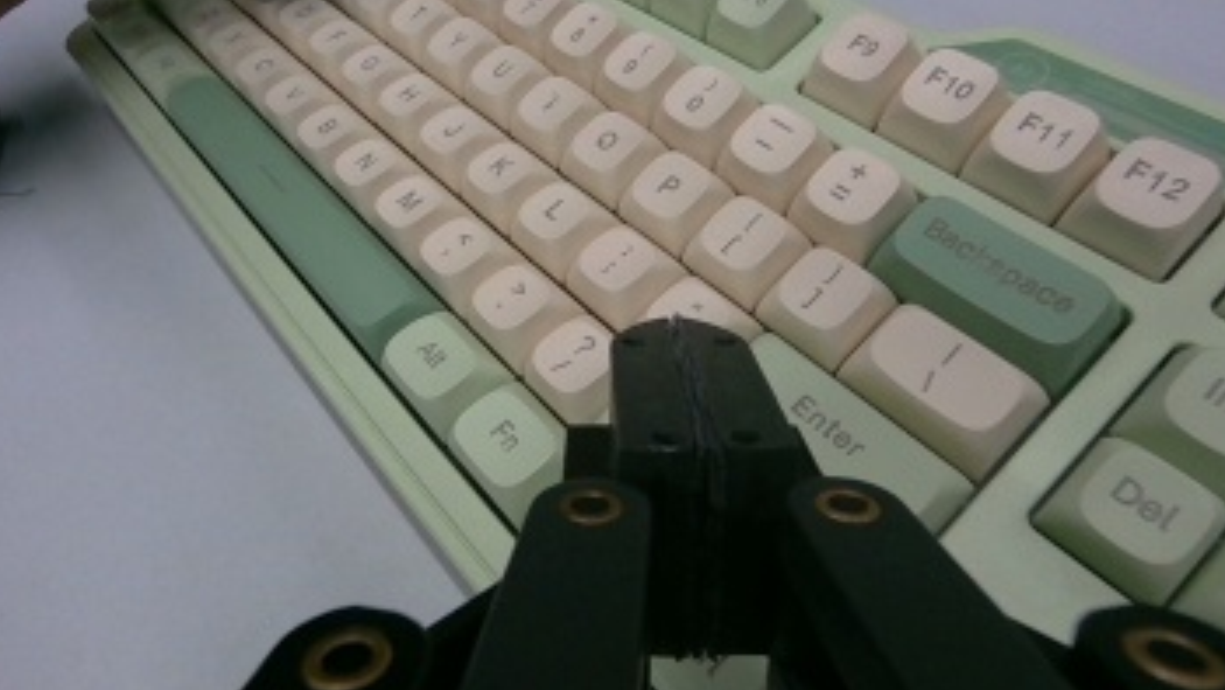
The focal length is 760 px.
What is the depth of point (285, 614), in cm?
15.2
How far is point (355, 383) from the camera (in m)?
0.150
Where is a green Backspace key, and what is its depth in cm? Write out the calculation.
Position in the image: (995, 264)
Endpoints: (901, 226), (1098, 354)
Size in the image = √((1098 - 901)² + (354 - 226)²) = 235 px
Real size ≈ 3.6 cm
Distance from the camera = focal length × real size / size in the image = 760 × 3.6 / 235 = 11.6 cm
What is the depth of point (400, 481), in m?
0.138
